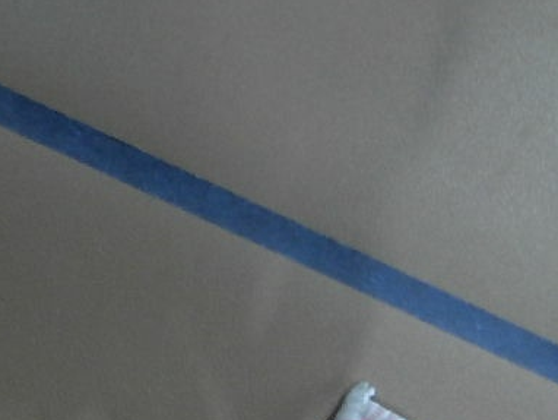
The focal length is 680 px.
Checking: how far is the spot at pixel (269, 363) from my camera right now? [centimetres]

18.5 centimetres

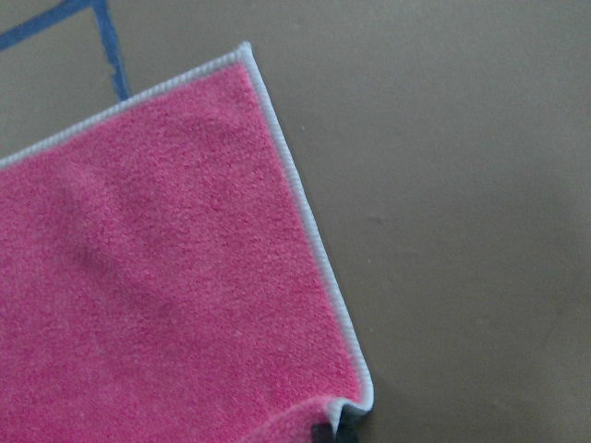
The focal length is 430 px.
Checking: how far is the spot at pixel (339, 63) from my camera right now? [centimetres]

20.8 centimetres

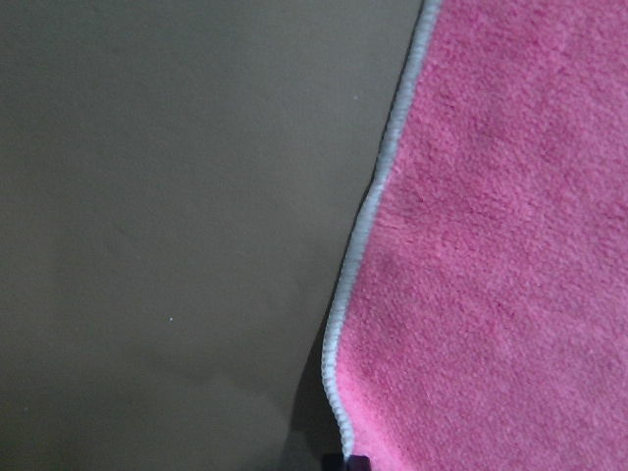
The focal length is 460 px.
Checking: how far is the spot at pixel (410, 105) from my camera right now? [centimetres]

16.9 centimetres

